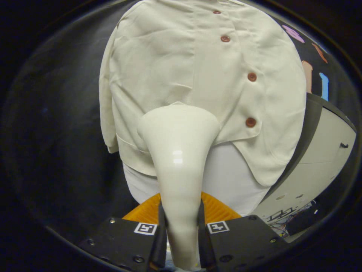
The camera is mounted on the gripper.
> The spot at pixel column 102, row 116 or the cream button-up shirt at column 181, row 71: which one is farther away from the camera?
spot at pixel column 102, row 116
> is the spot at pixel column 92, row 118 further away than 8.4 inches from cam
yes
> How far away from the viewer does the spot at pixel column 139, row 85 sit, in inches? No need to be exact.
6
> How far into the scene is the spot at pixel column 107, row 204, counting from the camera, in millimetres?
373
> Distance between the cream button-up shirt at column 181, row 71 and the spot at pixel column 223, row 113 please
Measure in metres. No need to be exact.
0.09
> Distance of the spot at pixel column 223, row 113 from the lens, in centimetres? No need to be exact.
15
